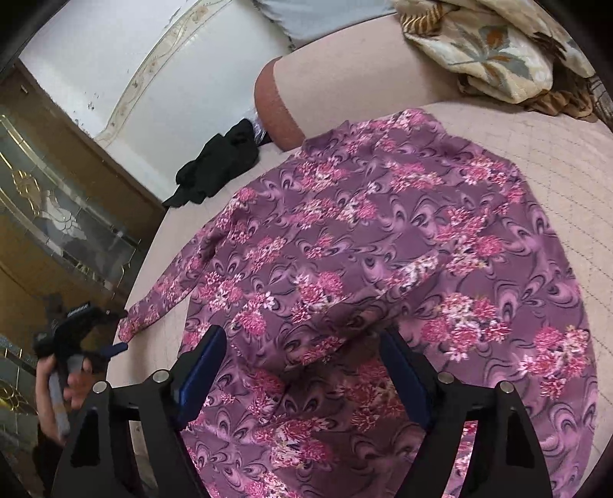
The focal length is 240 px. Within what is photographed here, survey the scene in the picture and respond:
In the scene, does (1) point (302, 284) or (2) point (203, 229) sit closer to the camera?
(1) point (302, 284)

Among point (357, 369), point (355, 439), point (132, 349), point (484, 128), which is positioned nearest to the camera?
point (355, 439)

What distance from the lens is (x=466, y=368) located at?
12.7 centimetres

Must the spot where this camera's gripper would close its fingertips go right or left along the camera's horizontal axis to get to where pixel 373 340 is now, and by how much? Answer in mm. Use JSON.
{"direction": "right", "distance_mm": 56}

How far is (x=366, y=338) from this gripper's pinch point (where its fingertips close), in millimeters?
80

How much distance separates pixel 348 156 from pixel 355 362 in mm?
290

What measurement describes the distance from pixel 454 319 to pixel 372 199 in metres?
0.168

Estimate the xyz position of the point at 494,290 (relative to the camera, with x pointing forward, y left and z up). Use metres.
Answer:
(0.143, -0.152, -0.022)

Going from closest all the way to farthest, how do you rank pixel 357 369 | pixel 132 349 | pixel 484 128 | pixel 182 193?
pixel 357 369 → pixel 484 128 → pixel 132 349 → pixel 182 193

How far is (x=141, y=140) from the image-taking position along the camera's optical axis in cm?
84.8

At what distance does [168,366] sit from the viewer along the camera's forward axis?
0.299 m

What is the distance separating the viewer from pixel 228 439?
173 millimetres

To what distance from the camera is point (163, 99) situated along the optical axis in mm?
672

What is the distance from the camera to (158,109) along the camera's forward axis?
713mm

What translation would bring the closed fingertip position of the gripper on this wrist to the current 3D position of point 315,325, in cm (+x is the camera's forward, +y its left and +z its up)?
(7.2, -0.9, -1.8)

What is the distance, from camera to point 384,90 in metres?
0.366

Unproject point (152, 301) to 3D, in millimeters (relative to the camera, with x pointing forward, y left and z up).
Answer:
(428, 327, -84)

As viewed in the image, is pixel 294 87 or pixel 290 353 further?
pixel 294 87

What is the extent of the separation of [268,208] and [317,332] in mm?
234

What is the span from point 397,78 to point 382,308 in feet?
1.478

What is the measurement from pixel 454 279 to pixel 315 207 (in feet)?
0.663

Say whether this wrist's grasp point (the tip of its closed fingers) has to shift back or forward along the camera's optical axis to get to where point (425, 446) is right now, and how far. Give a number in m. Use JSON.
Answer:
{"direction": "back", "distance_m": 0.085}

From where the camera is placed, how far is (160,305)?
1.309 feet

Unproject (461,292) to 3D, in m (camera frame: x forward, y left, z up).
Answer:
(0.160, -0.128, -0.024)

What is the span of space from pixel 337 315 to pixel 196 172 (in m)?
0.569

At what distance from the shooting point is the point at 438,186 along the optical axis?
22.2 centimetres
